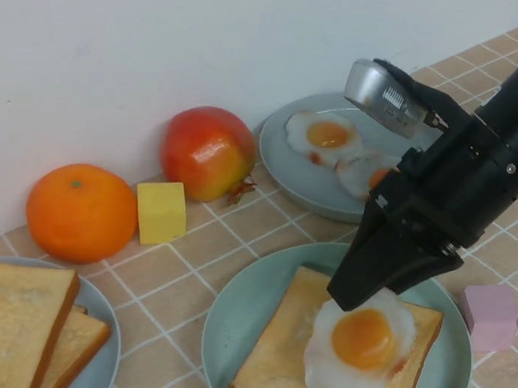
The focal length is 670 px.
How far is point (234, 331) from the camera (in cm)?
48.7
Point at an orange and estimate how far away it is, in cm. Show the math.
Location: (82, 200)
Opposite edges: (81, 164), (81, 264)
Size in pixels = 264 - 164 = 100 px
Real size: about 7.6 cm
Distance from the camera = focal length * real size / size in pixels = 670 * 7.6 / 100 = 50.9 cm
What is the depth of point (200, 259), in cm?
53.9
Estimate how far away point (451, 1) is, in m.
0.751
